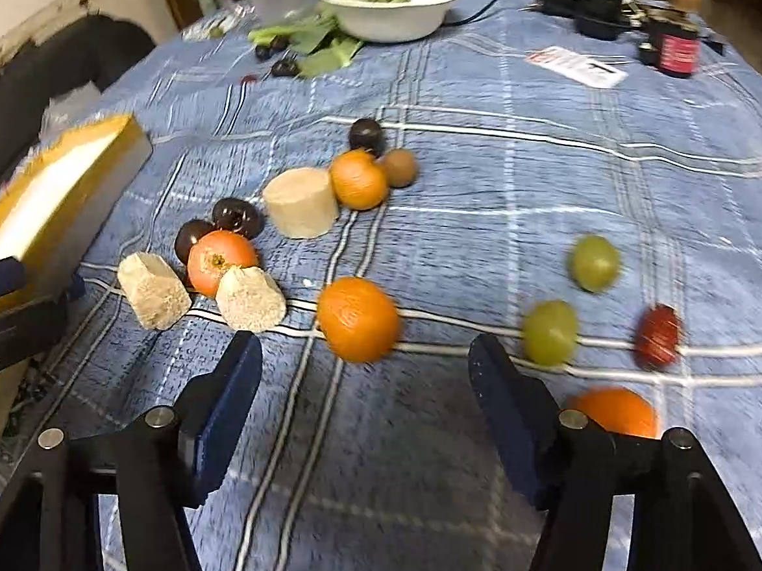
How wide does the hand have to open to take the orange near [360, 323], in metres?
0.029 m
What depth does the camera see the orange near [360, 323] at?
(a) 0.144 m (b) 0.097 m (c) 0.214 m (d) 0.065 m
(a) 0.144 m
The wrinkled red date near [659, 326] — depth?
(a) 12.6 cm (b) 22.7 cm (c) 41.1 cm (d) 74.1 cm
(a) 12.6 cm
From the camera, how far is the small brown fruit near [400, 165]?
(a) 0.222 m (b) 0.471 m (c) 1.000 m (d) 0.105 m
(a) 0.222 m
